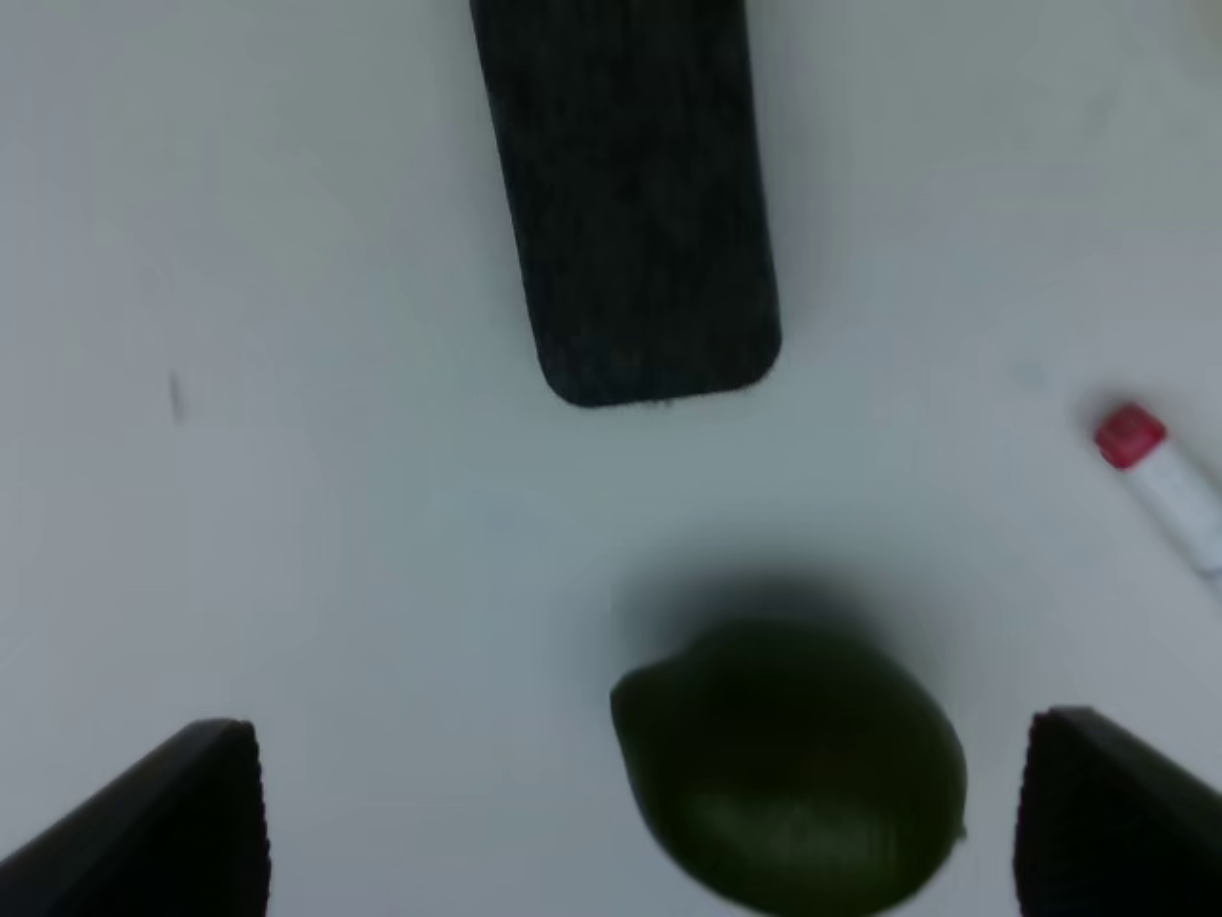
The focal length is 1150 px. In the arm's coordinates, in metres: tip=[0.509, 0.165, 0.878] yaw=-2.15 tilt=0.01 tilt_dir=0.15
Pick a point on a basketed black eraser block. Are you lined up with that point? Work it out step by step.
Basketed black eraser block: at (621, 96)
Where the gripper would land: (636, 359)
Error right in the image ≈ -0.003 m
Error up in the image ≈ 0.054 m
Image right, in the arm's axes = (cos(yaw), sin(yaw)) = (cos(-2.15), sin(-2.15)) = (-0.547, -0.837)
Image up, in the arm's axes = (-sin(yaw), cos(yaw)) = (0.837, -0.547)
Move = error right · image right + error up · image up = -0.003 · (-0.547, -0.837) + 0.054 · (0.837, -0.547) = (0.047, -0.027) m
Goal = tip + move = (0.509, 0.165) + (0.047, -0.027) = (0.556, 0.138) m
Distance to move = √(0.047² + (-0.027)²) = 0.054 m
Lined up (within 0.02 m)? 0.054 ≥ 0.02, so no
